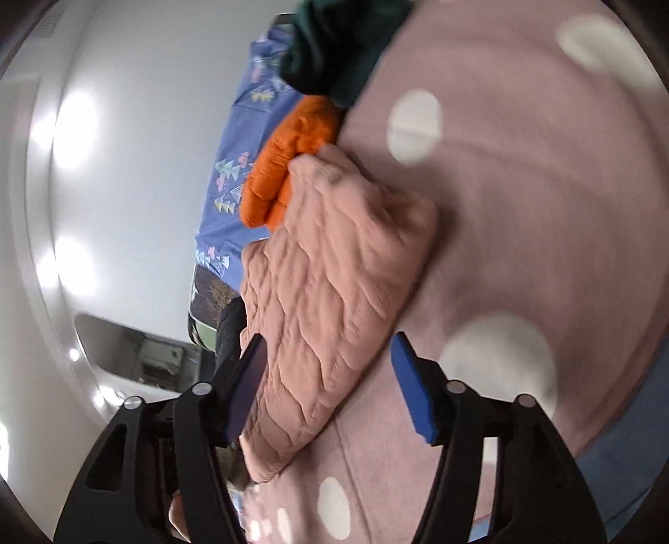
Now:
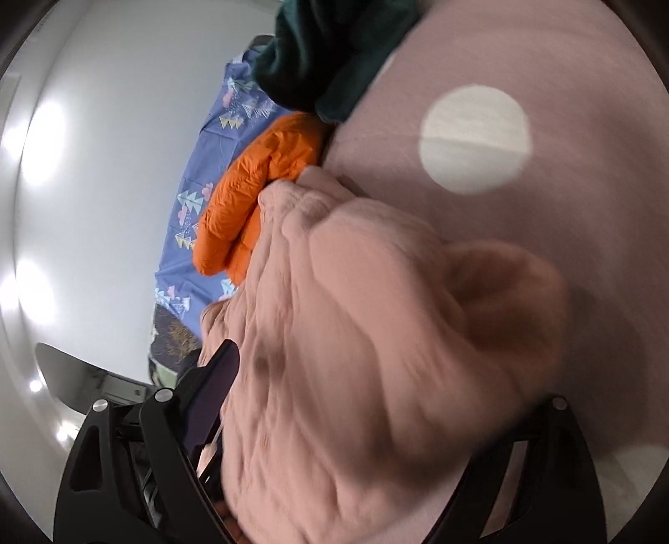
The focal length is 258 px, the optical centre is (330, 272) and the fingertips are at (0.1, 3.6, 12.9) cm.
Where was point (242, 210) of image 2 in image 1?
[277, 176]
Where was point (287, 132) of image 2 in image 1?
[309, 117]
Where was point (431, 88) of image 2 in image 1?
[396, 90]
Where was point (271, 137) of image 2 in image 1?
[296, 121]
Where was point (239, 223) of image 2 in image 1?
[275, 187]
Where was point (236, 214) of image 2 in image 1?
[273, 179]
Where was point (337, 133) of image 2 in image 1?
[347, 116]
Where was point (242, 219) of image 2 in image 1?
[278, 183]
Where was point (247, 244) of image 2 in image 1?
[283, 201]
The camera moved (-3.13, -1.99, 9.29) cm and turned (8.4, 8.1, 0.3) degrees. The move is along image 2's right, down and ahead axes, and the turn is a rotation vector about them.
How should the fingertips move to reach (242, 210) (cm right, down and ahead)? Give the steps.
In image 1: (277, 176)
Lens distortion: small
Without the rotation = (277, 176) rotated by (-8.4, -8.1, -0.3) degrees = (240, 215)
Shift in y = 215 - 210 = 5 px, too small to triangulate
Estimated depth: about 28.7 cm
Right of the camera: about -10.5 cm
Down from the camera: about -7.4 cm
Offset = (right, down, depth) - fingertips = (-10.5, -7.4, 28.7) - (0.1, 3.6, 12.9) = (-10.6, -11.0, 15.8) cm
Would the fingertips close on that exact spot? no
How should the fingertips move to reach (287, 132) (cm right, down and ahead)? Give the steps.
In image 1: (309, 117)
Lens distortion: too large to triangulate
Estimated depth: about 26.9 cm
Right of the camera: about -5.2 cm
Down from the camera: about -16.5 cm
Offset = (right, down, depth) - fingertips = (-5.2, -16.5, 26.9) - (0.1, 3.6, 12.9) = (-5.3, -20.1, 14.0) cm
Would the fingertips close on that exact spot? no
